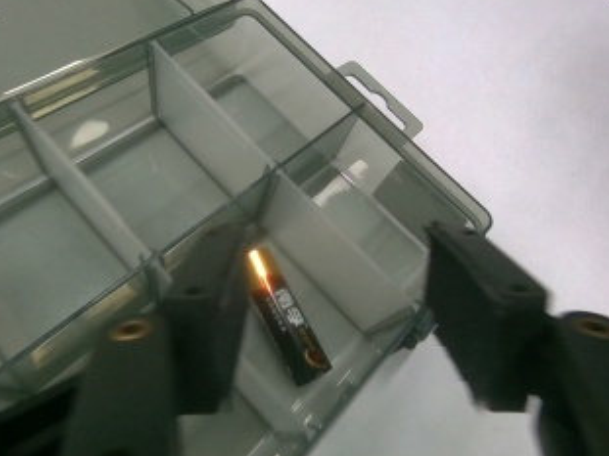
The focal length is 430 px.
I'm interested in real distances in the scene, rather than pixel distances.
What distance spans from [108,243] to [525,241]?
187 mm

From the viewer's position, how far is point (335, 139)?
166mm

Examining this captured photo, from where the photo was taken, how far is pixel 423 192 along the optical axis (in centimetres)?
16.6

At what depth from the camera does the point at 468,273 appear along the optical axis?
0.254 ft

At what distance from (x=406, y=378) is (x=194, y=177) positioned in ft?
0.378

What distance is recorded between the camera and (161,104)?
0.548 ft

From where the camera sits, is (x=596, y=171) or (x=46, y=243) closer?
(x=46, y=243)

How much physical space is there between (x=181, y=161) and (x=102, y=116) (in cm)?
3.6

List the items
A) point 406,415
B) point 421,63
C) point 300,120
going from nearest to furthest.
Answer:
point 406,415, point 300,120, point 421,63

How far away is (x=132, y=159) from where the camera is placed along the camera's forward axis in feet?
0.551

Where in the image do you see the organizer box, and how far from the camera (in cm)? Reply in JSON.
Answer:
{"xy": [126, 202], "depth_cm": 16.1}

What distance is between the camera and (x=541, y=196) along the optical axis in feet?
0.731

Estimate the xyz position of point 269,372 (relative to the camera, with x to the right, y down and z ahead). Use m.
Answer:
(-0.013, 0.052, 0.151)

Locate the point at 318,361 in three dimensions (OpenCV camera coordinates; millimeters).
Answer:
(5, 45, 145)

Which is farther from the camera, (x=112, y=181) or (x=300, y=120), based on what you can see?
(x=300, y=120)

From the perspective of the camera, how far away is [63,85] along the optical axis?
5.26 inches

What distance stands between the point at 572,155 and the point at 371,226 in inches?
5.58

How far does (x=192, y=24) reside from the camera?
0.156m
